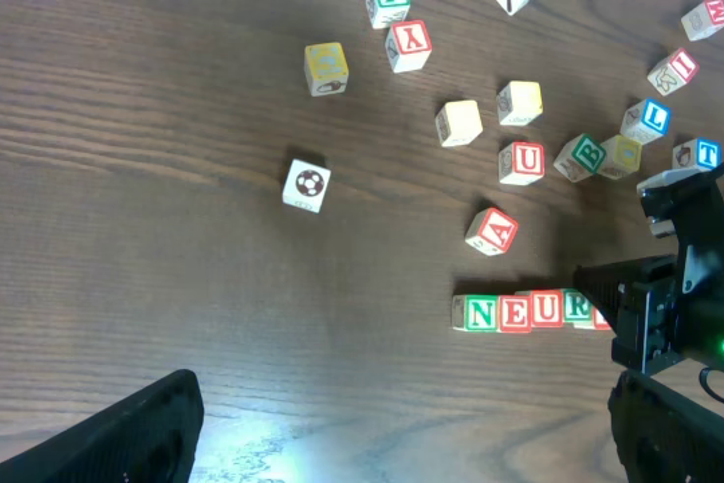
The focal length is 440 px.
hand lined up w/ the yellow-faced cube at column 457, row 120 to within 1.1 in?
No.
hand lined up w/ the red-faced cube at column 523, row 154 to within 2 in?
No.
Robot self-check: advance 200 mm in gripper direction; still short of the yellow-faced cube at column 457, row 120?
Yes.
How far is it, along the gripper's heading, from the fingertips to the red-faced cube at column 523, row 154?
31 cm.
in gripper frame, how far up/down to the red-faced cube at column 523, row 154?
3 cm down.
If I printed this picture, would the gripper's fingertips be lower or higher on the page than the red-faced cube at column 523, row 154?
Lower.
